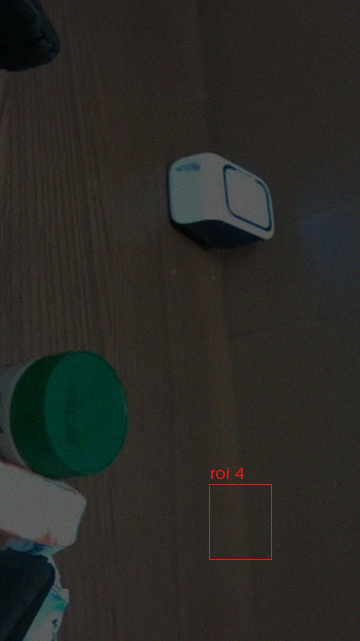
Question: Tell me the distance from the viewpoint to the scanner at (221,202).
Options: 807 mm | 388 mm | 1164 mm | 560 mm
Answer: 560 mm

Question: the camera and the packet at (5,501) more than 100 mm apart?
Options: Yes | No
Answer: Yes

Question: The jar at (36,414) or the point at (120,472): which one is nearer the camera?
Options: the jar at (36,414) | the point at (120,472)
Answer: the jar at (36,414)

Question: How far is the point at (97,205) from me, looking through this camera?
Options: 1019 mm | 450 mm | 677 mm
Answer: 450 mm

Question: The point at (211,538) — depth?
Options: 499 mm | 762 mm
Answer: 499 mm

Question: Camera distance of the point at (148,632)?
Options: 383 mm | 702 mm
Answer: 383 mm

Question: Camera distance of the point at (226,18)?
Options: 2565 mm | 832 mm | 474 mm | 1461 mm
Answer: 832 mm

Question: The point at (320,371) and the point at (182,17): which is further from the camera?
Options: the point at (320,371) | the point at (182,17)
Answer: the point at (182,17)

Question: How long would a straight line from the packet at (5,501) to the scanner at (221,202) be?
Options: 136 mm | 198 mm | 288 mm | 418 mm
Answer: 418 mm

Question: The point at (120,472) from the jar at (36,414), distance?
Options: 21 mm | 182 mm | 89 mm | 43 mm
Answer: 182 mm

